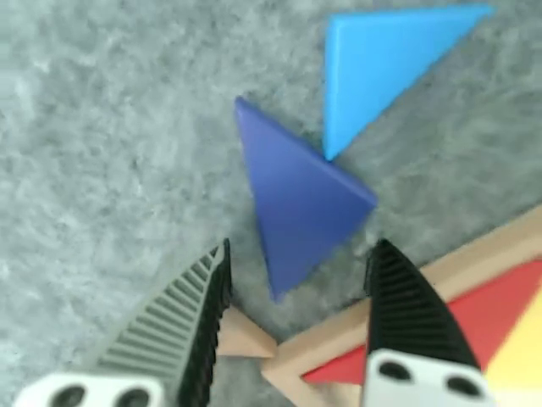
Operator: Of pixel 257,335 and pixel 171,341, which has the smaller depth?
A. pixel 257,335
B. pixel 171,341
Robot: B.
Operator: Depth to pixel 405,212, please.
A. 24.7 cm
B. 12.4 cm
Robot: B.
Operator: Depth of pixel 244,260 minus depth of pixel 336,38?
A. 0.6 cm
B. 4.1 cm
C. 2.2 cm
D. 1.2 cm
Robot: B.
